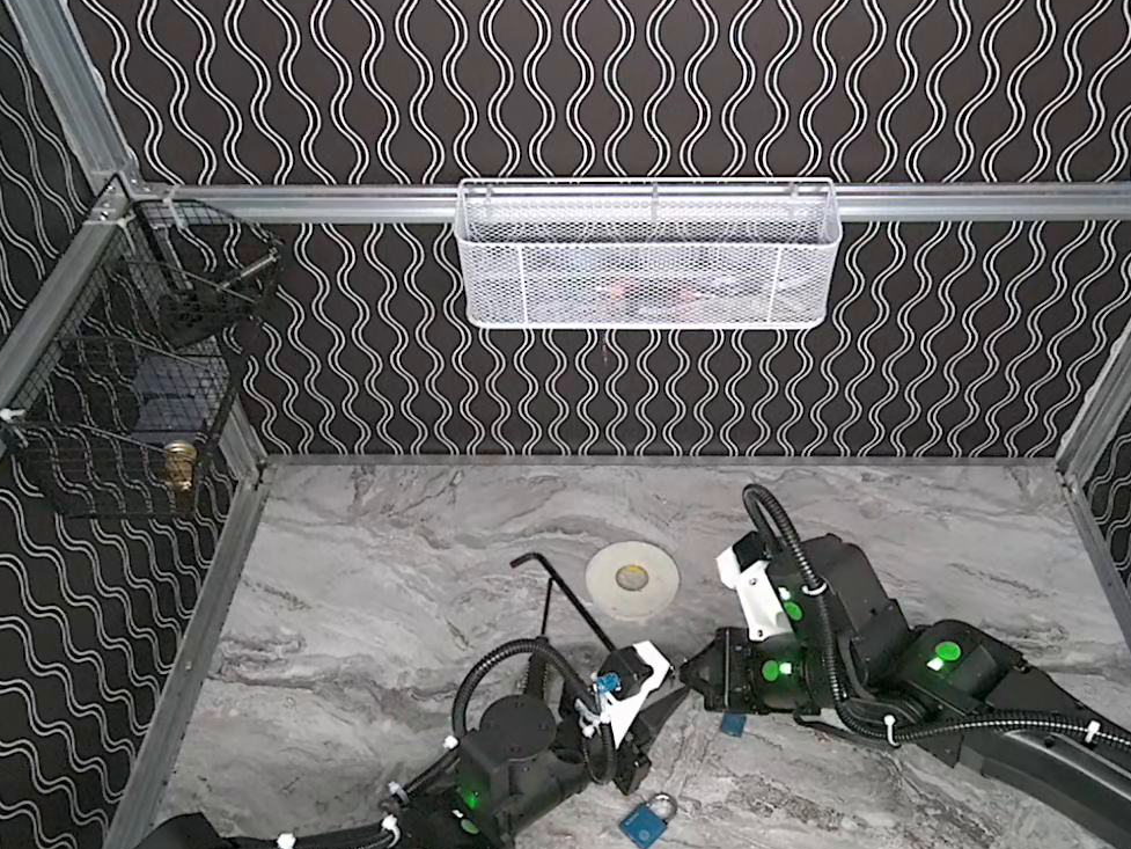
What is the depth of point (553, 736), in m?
0.632
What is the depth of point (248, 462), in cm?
123.1
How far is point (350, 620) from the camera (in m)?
1.056
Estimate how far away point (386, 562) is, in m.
1.116
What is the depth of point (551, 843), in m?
0.888
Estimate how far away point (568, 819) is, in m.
0.903
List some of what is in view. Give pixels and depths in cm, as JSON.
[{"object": "black hex key", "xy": [534, 556], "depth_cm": 111.7}, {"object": "brass padlock in basket", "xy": [178, 453], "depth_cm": 82.5}, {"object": "white wire basket", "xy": [690, 257], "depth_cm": 61.7}, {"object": "black wire basket", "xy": [125, 408], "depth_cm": 95.2}, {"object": "large blue padlock", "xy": [648, 821], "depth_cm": 88.9}, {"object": "white tape roll", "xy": [633, 582], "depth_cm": 108.8}]
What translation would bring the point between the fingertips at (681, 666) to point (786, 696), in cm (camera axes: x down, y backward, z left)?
0.7, 12.0, -7.0
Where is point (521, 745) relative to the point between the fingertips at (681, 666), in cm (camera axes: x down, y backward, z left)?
3.9, 14.1, 12.6
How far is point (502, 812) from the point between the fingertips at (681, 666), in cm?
20.9
